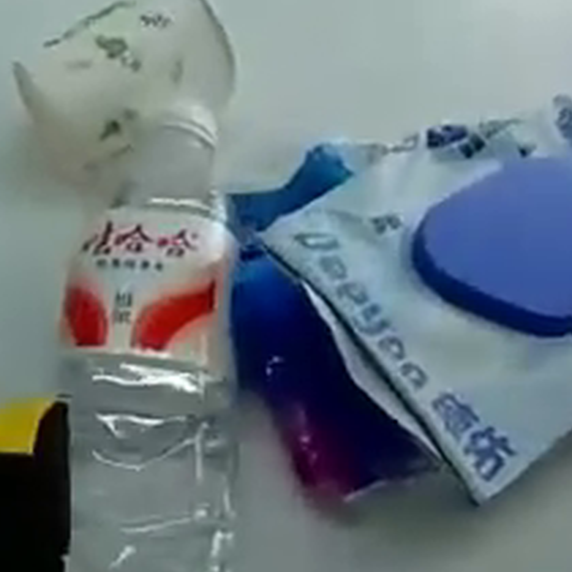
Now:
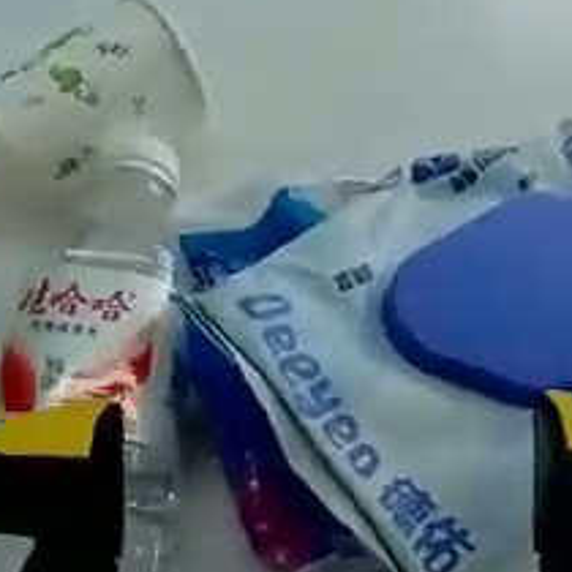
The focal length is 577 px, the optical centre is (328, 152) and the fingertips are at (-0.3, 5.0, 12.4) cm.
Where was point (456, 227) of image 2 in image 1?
[468, 185]
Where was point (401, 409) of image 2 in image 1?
[439, 336]
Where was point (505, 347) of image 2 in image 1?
[523, 284]
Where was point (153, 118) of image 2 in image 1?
[191, 85]
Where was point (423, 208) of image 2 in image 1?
[438, 169]
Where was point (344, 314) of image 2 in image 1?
[383, 253]
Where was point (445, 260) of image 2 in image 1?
[464, 211]
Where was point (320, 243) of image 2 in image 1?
[354, 193]
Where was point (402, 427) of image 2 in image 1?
[441, 351]
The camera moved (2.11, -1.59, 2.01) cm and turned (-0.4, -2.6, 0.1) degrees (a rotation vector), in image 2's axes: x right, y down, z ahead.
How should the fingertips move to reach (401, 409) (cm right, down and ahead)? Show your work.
Match in image 1: (439, 336)
Lens distortion: too large to triangulate
Estimated depth ≈ 14.3 cm
Right of the camera ≈ 2.0 cm
Down from the camera ≈ 6.9 cm
From the fingertips = (right, down, depth) − fingertips = (2.0, 6.9, 14.3) − (-0.3, 5.0, 12.4) = (2.3, 1.9, 1.9) cm
Would closing now pinch that exact spot? no
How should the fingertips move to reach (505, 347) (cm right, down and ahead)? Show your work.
Match in image 1: (523, 284)
Lens distortion: too large to triangulate
Estimated depth ≈ 16.1 cm
Right of the camera ≈ 5.3 cm
Down from the camera ≈ 5.9 cm
From the fingertips = (right, down, depth) − fingertips = (5.3, 5.9, 16.1) − (-0.3, 5.0, 12.4) = (5.6, 0.9, 3.7) cm
Would closing now pinch that exact spot? no
